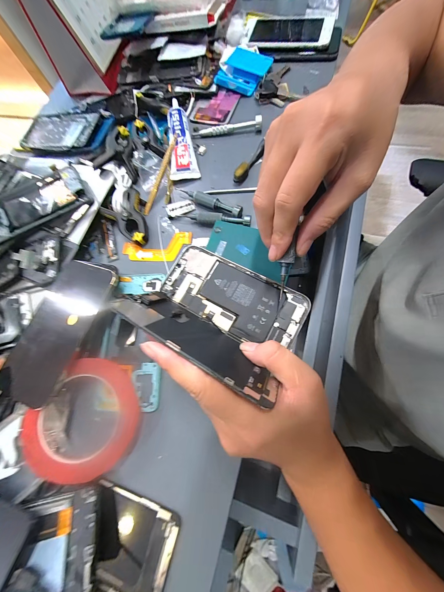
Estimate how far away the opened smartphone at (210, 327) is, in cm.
20.6
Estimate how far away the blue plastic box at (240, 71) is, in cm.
36.7
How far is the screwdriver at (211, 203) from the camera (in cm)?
29.7
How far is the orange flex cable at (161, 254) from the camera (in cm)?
29.2
